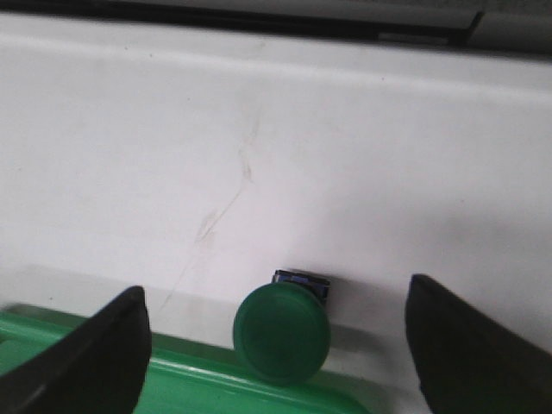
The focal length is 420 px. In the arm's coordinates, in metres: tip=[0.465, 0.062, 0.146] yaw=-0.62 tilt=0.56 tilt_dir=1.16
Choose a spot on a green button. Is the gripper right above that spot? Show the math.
Green button: pixel (280, 323)
Where the gripper would land: (300, 302)
Error right in the picture ≈ -0.008 m
Error up in the picture ≈ -0.007 m
Picture right, in the arm's axes = (cos(yaw), sin(yaw)) = (cos(-0.62), sin(-0.62)) = (0.814, -0.581)
Picture up, in the arm's axes = (-sin(yaw), cos(yaw)) = (0.581, 0.814)
Move = error right · picture right + error up · picture up = -0.008 · (0.814, -0.581) + (-0.007) · (0.581, 0.814) = (-0.011, -0.001) m
Target = tip + move = (0.465, 0.062) + (-0.011, -0.001) = (0.454, 0.061) m
Distance to move = √((-0.011)² + (-0.001)²) = 0.011 m
Lined up (within 0.02 m)? 0.011 < 0.02, so yes
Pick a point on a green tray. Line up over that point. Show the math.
Green tray: pixel (188, 384)
Where the gripper would land: (300, 302)
Error right in the picture ≈ -0.072 m
Error up in the picture ≈ -0.048 m
Picture right, in the arm's axes = (cos(yaw), sin(yaw)) = (cos(-0.62), sin(-0.62)) = (0.814, -0.581)
Picture up, in the arm's axes = (-sin(yaw), cos(yaw)) = (0.581, 0.814)
Move = error right · picture right + error up · picture up = -0.072 · (0.814, -0.581) + (-0.048) · (0.581, 0.814) = (-0.086, 0.003) m
Target = tip + move = (0.465, 0.062) + (-0.086, 0.003) = (0.379, 0.065) m
Distance to move = √((-0.086)² + 0.003²) = 0.086 m
Lined up before moving (within 0.02 m)? 0.086 ≥ 0.02, so no
